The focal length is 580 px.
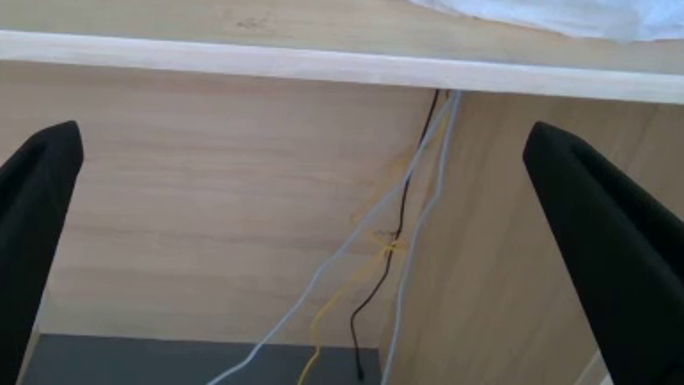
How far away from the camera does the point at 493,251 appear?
77.7 cm

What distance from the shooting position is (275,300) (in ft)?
3.808

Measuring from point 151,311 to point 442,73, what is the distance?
987 millimetres

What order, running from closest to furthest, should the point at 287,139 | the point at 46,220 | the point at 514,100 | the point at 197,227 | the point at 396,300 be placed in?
the point at 46,220, the point at 514,100, the point at 287,139, the point at 197,227, the point at 396,300

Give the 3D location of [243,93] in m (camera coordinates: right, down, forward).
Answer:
(-0.149, -0.146, 0.847)

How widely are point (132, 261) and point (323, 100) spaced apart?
49.7cm

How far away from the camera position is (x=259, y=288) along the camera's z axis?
1134 mm

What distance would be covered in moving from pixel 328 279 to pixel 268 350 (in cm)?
22.6

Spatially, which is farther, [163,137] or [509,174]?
[163,137]

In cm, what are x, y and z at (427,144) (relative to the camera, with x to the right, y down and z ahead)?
(12.6, -7.2, 91.6)

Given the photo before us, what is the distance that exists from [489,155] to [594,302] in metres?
0.694

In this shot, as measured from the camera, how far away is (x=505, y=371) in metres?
0.746

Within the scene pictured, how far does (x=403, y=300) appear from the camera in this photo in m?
1.126

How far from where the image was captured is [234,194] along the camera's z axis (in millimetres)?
974

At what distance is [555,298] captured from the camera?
0.643 meters

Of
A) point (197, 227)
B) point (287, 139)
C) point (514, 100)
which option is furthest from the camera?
point (197, 227)

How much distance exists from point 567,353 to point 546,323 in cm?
4.5

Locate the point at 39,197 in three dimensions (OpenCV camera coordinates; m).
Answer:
(-0.055, 0.001, 0.099)

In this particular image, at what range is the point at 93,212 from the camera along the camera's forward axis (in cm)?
97.2

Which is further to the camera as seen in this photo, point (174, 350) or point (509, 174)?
point (174, 350)

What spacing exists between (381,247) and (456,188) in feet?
0.758

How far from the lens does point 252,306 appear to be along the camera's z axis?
117.0 cm

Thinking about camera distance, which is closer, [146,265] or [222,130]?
[222,130]
